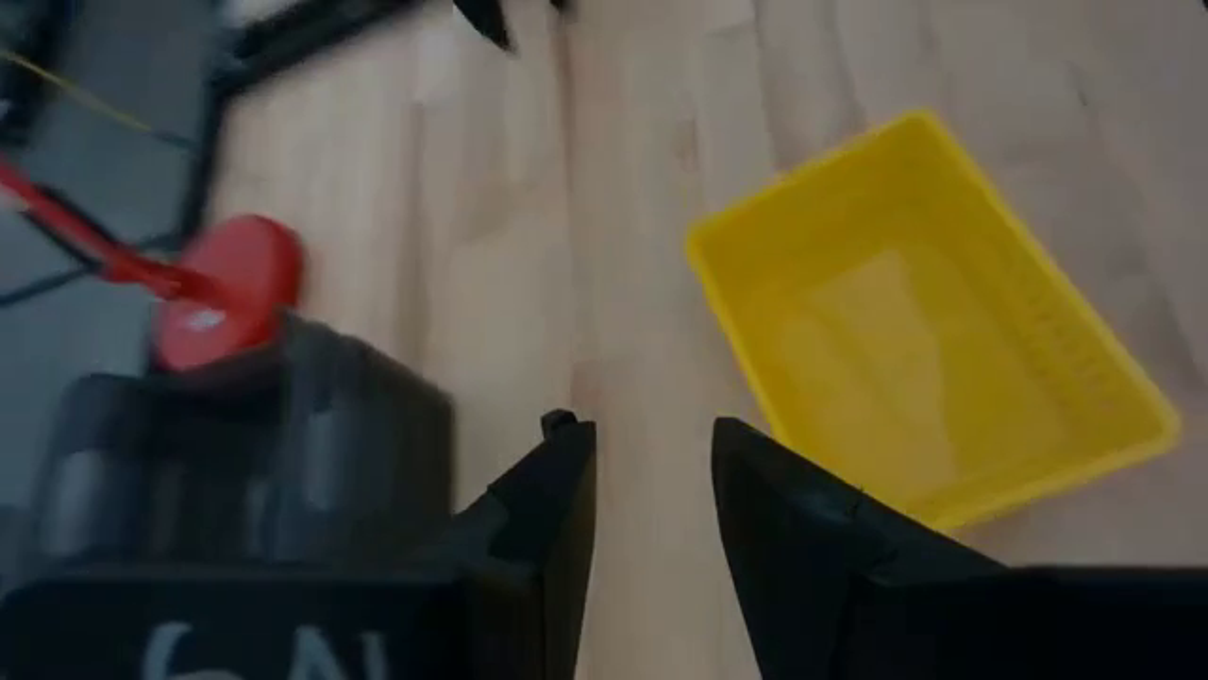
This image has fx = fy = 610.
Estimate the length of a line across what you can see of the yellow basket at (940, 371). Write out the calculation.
Physical size ≈ 17.1 cm
Opposite edges: (780, 182), (1036, 498)
Size in pixels = √((1036 - 780)² + (498 - 182)²) = 407 px
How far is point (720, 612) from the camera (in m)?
0.30
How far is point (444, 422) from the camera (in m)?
0.36
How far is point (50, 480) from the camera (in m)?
0.35
